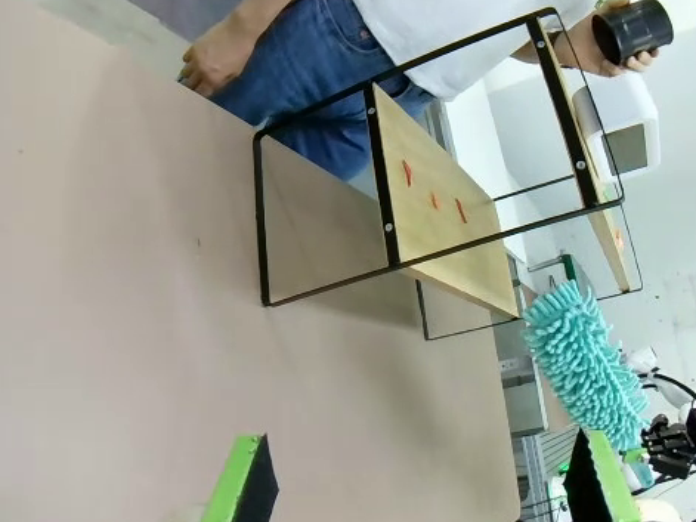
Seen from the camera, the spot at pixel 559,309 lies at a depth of 57cm.
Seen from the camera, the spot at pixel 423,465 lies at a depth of 74cm.
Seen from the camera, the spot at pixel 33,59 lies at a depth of 39cm.
